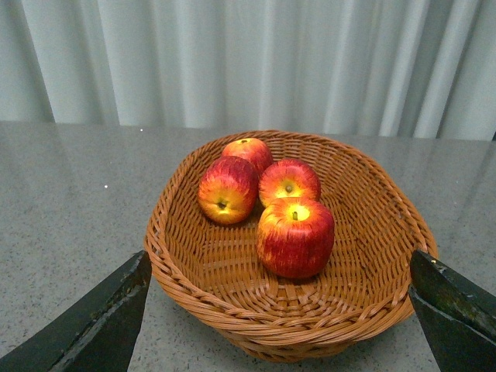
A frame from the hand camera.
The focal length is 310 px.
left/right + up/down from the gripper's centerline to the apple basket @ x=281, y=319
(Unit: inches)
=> right: 0.4 inches, down: 3.4 inches
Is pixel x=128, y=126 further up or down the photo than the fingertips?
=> up
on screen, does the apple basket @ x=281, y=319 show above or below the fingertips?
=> below
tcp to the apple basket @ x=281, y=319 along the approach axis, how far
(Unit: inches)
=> 1.6 inches
